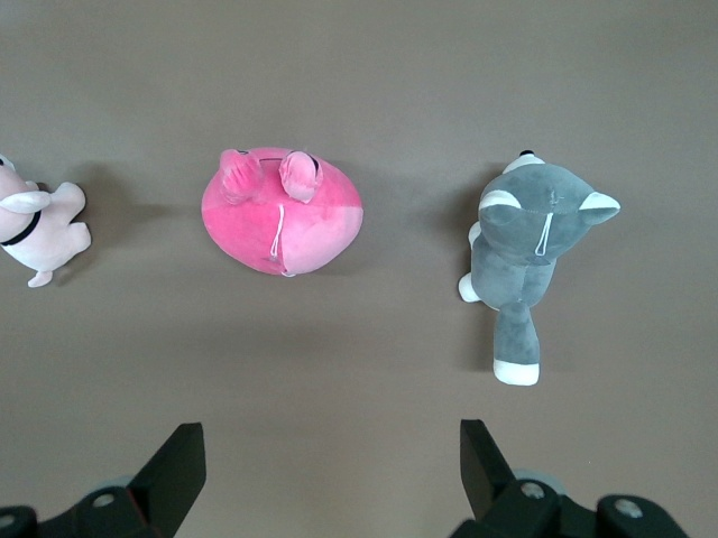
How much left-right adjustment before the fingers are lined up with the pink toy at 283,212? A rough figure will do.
3 in to the left.
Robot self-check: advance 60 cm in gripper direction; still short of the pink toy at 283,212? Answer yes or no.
No
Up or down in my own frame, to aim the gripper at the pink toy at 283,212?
Up.
